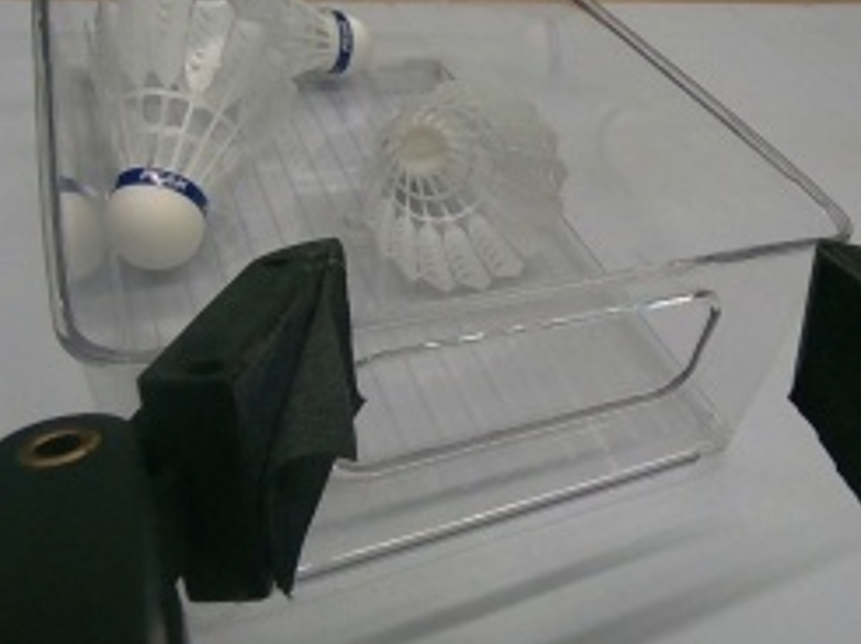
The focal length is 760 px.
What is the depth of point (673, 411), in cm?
19.9
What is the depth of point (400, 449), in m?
0.199
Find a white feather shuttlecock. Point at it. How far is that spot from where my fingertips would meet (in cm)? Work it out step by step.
Where the fingertips would meet: at (573, 310), depth ~ 10.8 cm
White feather shuttlecock: at (190, 85), depth ~ 22.3 cm
Forward = object depth - fingertip depth = 22.3 - 10.8 = 11.5 cm
Right of the fingertips ~ -10.8 cm
Down from the fingertips ~ -7.1 cm
Distance = sqrt(forward**2 + right**2 + down**2) = sqrt(11.5**2 + (-10.8)**2 + (-7.1)**2) = 17.3 cm
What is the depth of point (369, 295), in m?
0.235
